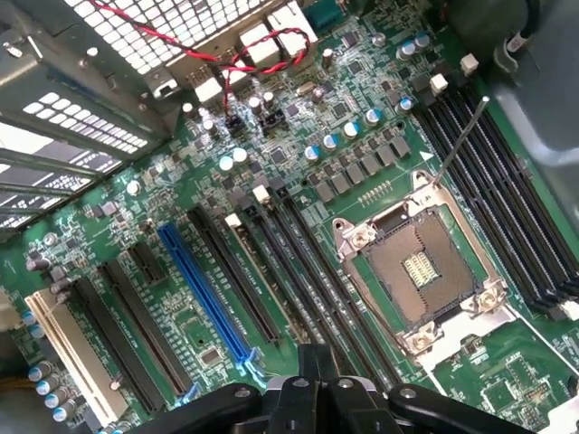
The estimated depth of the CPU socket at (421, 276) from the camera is 214 mm.
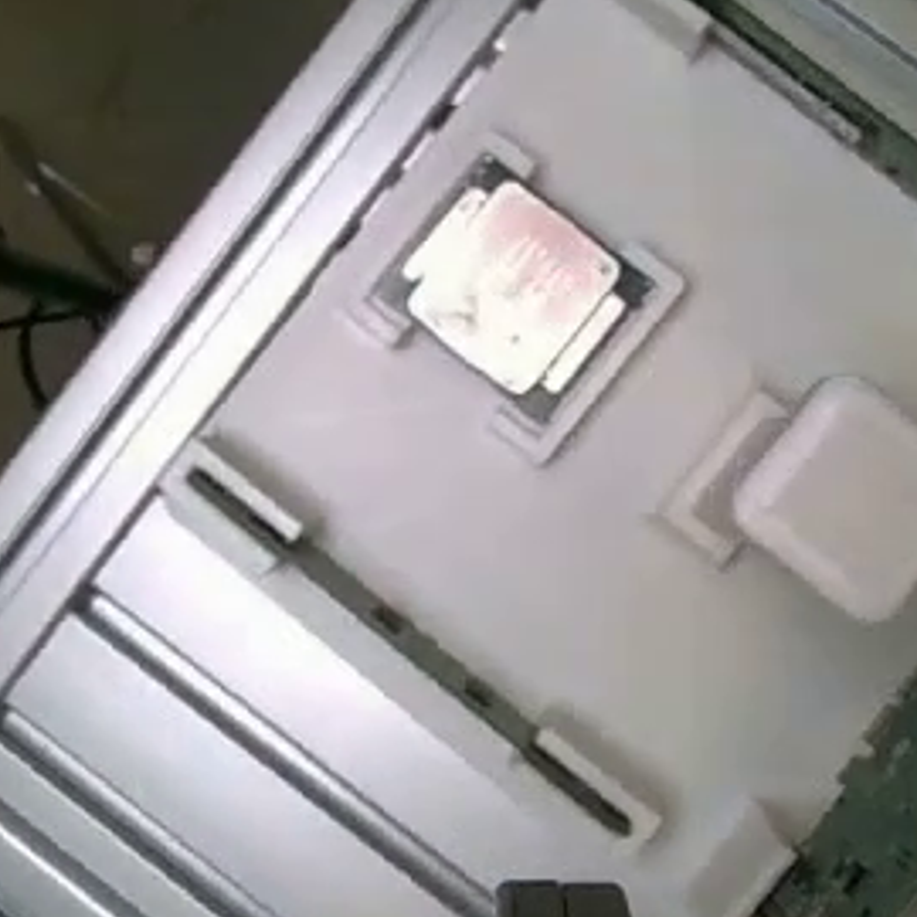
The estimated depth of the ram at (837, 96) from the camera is 314 mm.
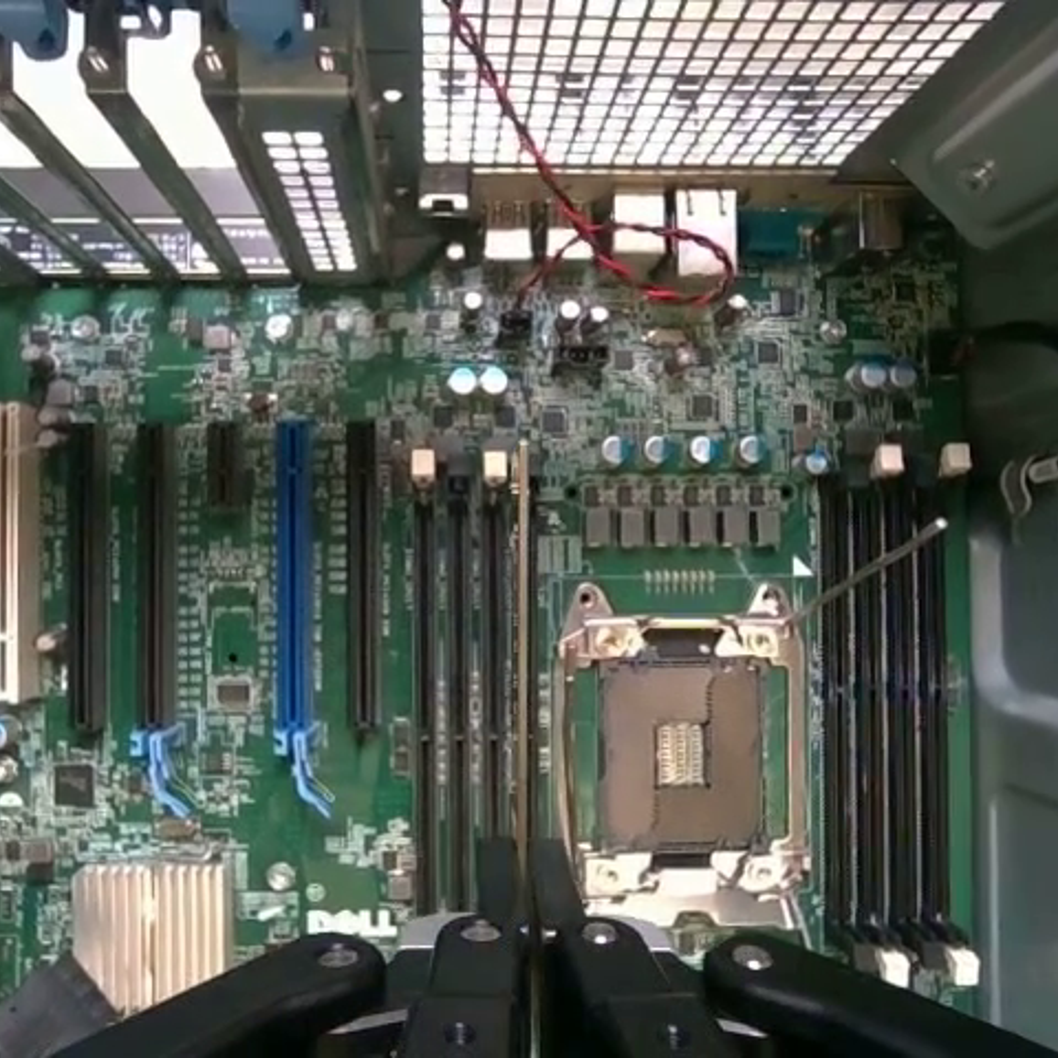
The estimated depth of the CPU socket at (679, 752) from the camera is 264 mm.
